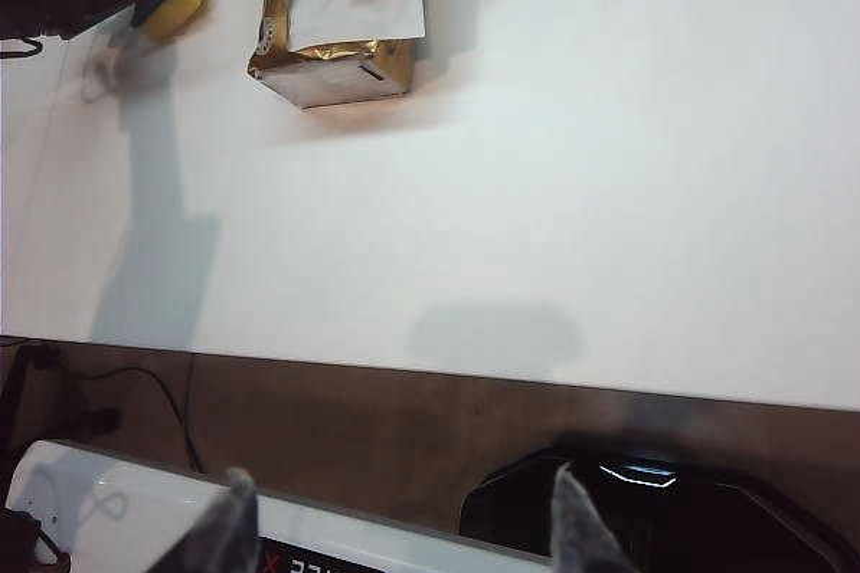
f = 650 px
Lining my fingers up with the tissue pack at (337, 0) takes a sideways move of 78 millimetres left.
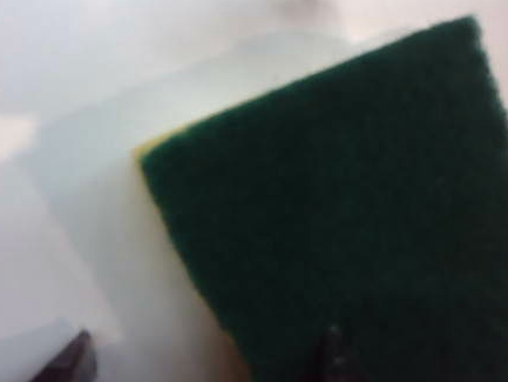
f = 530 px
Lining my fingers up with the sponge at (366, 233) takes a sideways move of 31 millimetres right.
